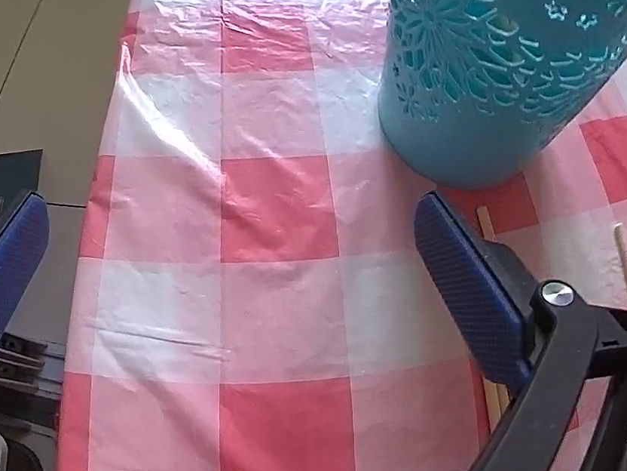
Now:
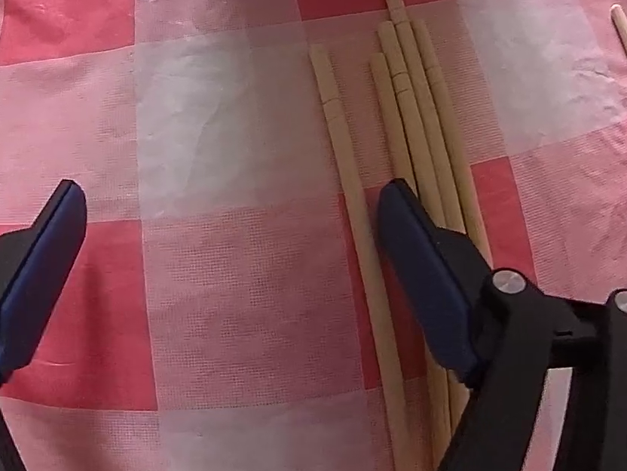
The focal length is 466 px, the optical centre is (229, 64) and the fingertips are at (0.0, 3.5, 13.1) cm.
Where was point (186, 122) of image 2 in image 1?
[378, 313]
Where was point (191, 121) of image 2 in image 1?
[381, 312]
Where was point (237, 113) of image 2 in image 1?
[409, 307]
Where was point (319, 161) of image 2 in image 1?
[457, 335]
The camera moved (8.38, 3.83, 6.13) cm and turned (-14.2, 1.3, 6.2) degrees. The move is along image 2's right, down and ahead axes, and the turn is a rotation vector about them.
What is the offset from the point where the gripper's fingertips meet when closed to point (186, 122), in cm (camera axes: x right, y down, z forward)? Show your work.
In image 1: (378, 313)
Lens distortion: too large to triangulate
Estimated depth ≈ 13.8 cm
Right of the camera = (x - centre x) × depth / focal length = (186 - 229) × 13.8 / 466 = -1.3 cm
Down from the camera = (y - centre y) × depth / focal length = (122 - 64) × 13.8 / 466 = 1.7 cm
From the fingertips = (right, down, depth) - fingertips = (-1.3, 1.7, 13.8) - (0.0, 3.5, 13.1) = (-1.3, -1.8, 0.7) cm
If I closed now, would that point be between the fingertips? maybe
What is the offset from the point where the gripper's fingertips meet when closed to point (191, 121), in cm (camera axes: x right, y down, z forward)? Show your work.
In image 1: (381, 312)
Lens distortion: too large to triangulate
Estimated depth ≈ 13.8 cm
Right of the camera = (x - centre x) × depth / focal length = (191 - 229) × 13.8 / 466 = -1.1 cm
Down from the camera = (y - centre y) × depth / focal length = (121 - 64) × 13.8 / 466 = 1.7 cm
From the fingertips = (right, down, depth) - fingertips = (-1.1, 1.7, 13.8) - (0.0, 3.5, 13.1) = (-1.1, -1.8, 0.7) cm
If I closed now, would that point be between the fingertips? maybe
